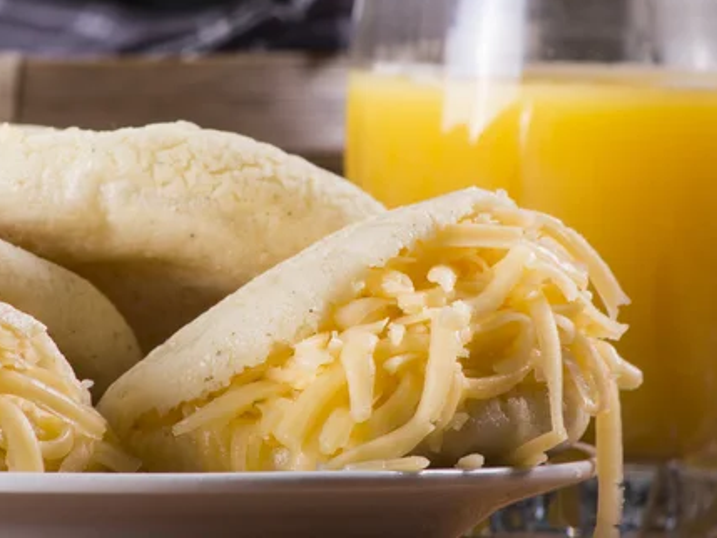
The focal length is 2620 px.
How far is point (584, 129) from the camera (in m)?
0.454
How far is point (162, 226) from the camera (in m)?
0.370
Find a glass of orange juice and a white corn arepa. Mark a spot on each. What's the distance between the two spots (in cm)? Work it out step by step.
Glass of orange juice: at (637, 171), depth ≈ 45.4 cm
White corn arepa: at (305, 319), depth ≈ 33.4 cm
Offset across the image ≈ 5.8 cm
Depth offset = 45.4 - 33.4 = 12.0 cm
Total distance = √(offset across the image² + depth offset²) = √(5.8² + 12.0²) = 13.3 cm
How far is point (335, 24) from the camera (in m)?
0.583
